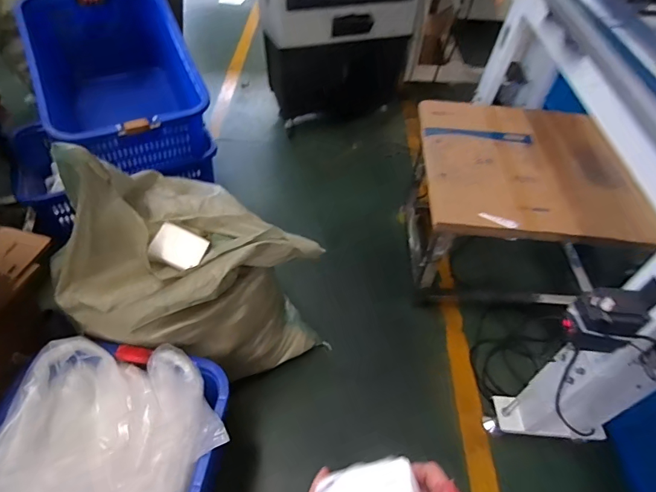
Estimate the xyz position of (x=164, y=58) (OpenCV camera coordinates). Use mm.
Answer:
(-684, -780, 1700)

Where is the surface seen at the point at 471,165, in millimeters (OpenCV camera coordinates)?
(463, -264, 1382)

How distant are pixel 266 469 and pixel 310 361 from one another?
0.359m

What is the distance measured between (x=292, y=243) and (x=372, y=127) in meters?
1.548

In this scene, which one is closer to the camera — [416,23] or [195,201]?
[195,201]

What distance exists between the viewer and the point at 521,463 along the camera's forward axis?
1.266 meters

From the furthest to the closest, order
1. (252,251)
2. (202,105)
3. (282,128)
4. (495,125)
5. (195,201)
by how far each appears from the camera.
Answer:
1. (282,128)
2. (495,125)
3. (202,105)
4. (195,201)
5. (252,251)

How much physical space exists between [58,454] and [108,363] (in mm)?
217

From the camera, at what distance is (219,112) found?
8.252 ft

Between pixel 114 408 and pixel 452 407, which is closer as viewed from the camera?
pixel 114 408

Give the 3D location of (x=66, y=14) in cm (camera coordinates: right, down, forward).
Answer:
(-99.3, -87.6, 152.7)

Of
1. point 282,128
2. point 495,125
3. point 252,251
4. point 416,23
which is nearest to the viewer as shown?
point 252,251

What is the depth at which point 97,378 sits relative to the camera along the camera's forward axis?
0.992 meters

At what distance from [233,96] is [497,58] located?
1500 millimetres

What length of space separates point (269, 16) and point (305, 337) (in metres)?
1.468

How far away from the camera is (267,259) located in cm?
103.7

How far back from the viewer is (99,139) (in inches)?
49.79

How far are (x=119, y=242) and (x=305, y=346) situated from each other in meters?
0.731

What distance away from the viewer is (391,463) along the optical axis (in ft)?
1.209

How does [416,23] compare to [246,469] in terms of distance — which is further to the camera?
[416,23]

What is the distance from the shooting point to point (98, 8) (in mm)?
1563

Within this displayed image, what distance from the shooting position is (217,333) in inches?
42.02

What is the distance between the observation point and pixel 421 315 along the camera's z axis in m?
1.570
